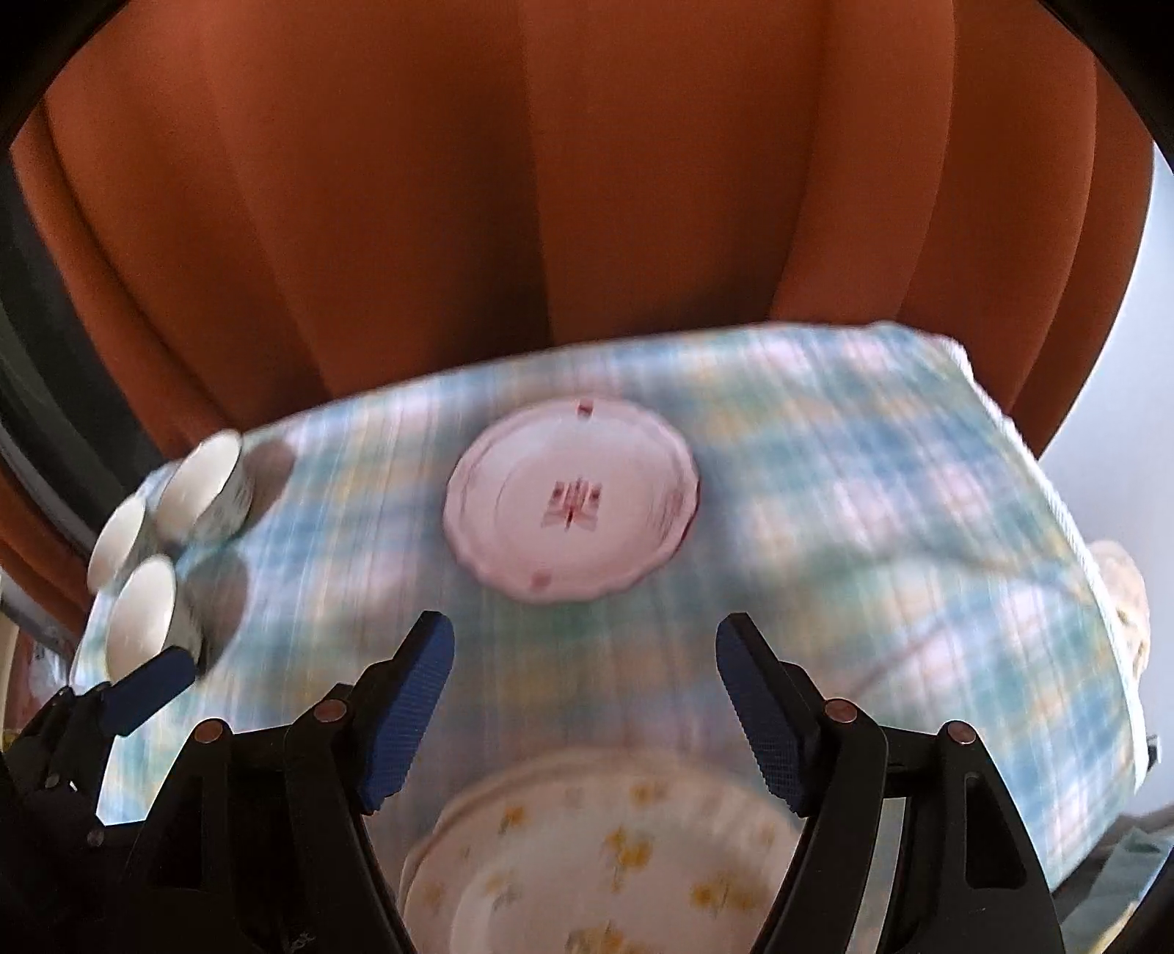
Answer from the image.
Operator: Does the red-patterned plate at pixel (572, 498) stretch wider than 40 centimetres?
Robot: No
